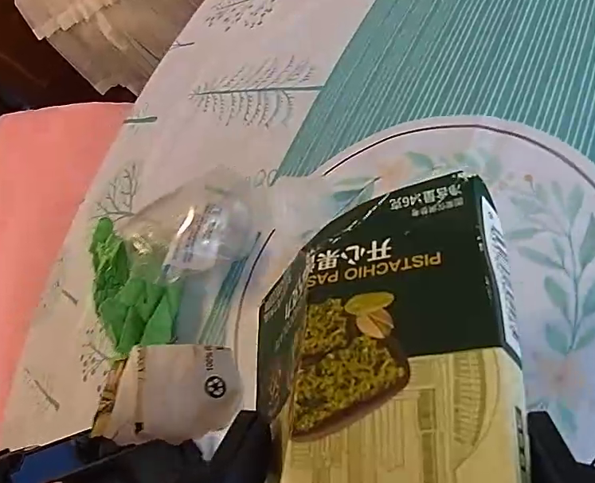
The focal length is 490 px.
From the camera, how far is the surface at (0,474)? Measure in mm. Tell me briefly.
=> The depth is 151 mm.
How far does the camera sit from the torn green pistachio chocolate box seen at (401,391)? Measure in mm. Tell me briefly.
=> Around 99 mm.
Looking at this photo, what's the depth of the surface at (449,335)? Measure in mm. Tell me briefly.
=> Approximately 102 mm.
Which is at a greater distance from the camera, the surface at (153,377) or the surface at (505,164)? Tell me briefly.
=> The farther one is the surface at (505,164).
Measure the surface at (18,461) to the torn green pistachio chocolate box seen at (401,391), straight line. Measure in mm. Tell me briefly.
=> Around 160 mm, point to point.
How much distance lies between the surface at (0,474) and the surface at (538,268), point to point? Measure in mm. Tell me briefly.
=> It comes to 235 mm.
